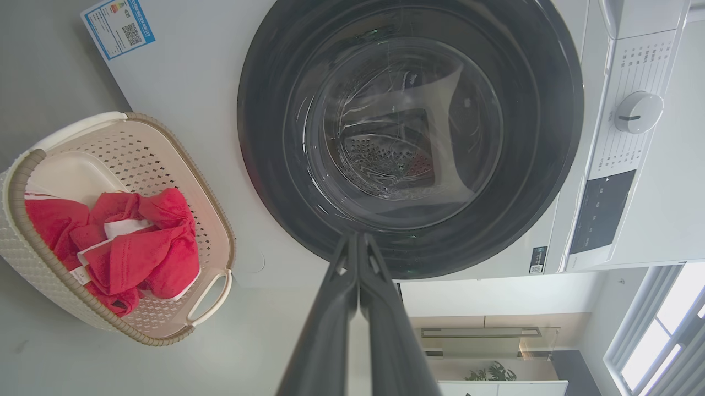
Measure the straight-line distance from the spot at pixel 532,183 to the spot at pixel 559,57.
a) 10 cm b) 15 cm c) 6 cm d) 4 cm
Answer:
b
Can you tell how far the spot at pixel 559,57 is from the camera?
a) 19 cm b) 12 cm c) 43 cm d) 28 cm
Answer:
d
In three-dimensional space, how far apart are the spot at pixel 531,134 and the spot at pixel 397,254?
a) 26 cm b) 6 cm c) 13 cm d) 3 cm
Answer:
a
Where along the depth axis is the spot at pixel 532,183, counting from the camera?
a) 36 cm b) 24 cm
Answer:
a
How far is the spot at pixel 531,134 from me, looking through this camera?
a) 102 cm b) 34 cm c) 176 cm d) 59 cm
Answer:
b
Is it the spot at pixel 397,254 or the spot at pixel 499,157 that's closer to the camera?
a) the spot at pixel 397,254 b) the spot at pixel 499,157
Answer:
b
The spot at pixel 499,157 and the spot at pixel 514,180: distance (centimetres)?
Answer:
4 cm.
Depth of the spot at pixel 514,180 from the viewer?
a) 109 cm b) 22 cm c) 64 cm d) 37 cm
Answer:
d
